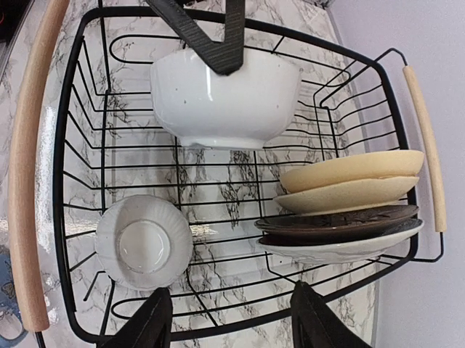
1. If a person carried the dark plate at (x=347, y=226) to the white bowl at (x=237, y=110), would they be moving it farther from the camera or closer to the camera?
closer
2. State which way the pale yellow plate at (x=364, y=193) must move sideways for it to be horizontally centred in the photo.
left
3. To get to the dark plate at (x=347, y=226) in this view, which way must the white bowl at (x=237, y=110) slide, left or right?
right
